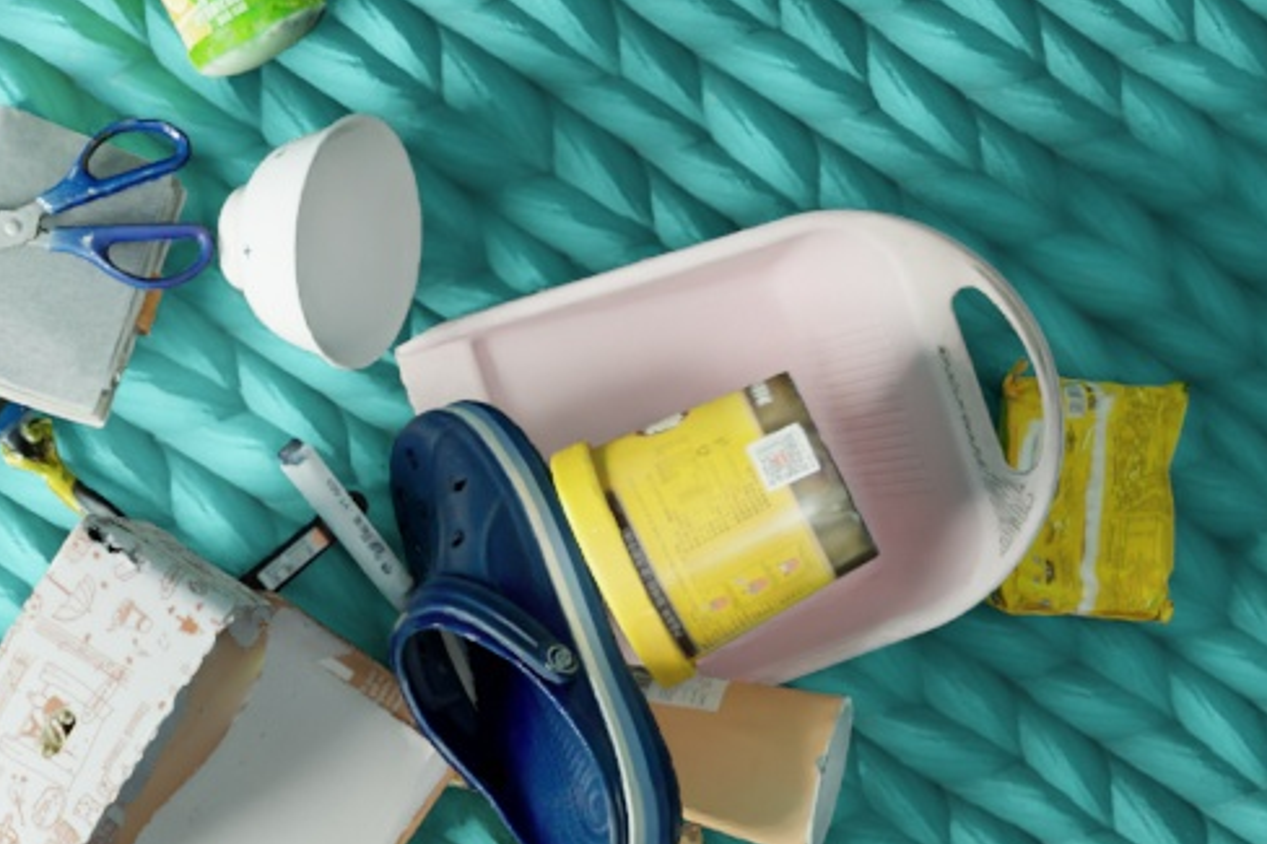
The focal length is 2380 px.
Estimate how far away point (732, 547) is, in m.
1.014
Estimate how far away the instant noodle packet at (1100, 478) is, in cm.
120.2
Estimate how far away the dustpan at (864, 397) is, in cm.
112.2
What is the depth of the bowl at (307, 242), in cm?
111.7
